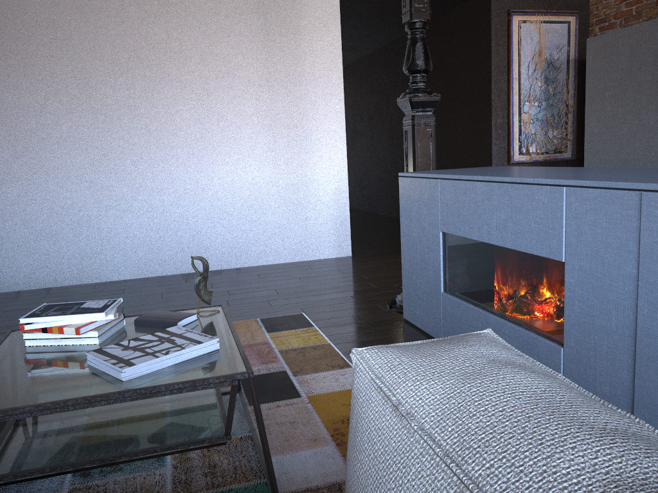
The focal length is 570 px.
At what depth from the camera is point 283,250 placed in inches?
205

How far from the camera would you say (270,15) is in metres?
4.87

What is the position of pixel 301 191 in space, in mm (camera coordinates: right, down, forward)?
(-253, -531, 5162)

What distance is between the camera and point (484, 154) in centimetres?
577

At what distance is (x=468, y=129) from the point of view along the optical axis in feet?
19.7

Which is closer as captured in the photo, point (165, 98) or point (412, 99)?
point (412, 99)

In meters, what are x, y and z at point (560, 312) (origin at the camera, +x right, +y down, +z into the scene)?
(0.79, 0.21, 1.94)

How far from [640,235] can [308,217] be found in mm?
3813

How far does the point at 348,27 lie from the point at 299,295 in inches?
159

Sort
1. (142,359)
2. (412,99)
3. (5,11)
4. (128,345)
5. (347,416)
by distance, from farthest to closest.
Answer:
(5,11)
(412,99)
(347,416)
(128,345)
(142,359)

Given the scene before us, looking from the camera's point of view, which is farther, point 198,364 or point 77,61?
point 77,61

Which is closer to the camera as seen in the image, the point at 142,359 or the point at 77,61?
the point at 142,359

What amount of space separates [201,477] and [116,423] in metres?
0.31

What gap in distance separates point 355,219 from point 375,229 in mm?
1242

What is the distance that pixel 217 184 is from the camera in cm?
495

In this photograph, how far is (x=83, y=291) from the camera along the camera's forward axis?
14.7ft

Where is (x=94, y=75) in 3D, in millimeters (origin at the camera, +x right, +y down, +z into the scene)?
(-1877, -1398, 4555)

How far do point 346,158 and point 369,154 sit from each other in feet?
12.7

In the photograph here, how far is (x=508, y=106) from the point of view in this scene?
5.58 metres

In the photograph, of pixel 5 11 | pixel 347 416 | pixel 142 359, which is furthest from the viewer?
pixel 5 11

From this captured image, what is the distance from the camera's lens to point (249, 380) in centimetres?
150

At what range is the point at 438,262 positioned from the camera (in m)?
2.76

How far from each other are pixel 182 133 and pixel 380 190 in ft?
14.3
